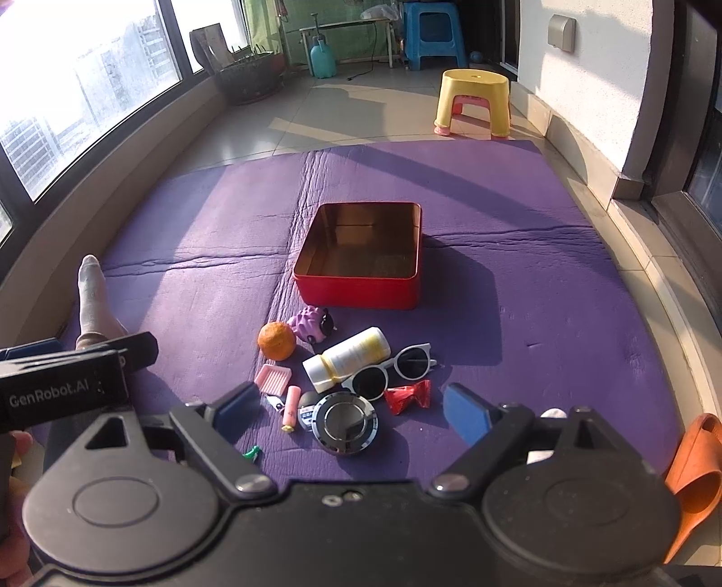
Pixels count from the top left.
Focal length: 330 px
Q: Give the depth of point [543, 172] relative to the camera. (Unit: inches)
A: The depth is 27.5in.
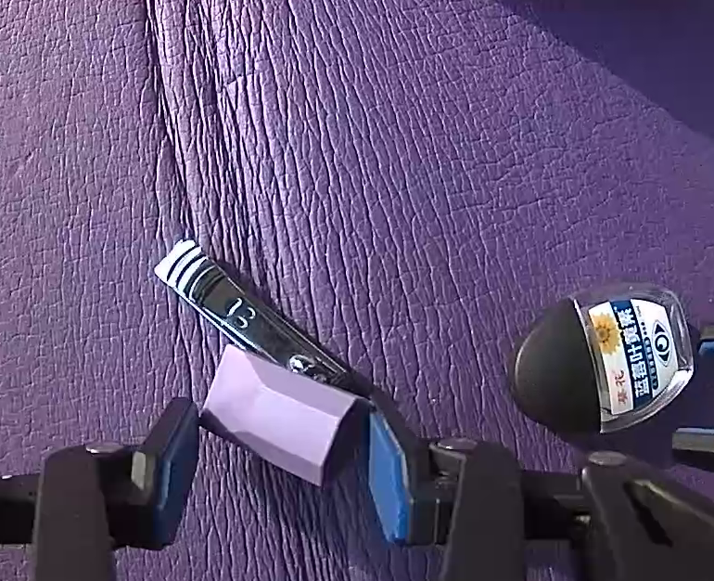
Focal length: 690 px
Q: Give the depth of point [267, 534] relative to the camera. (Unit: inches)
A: The depth is 7.1in.
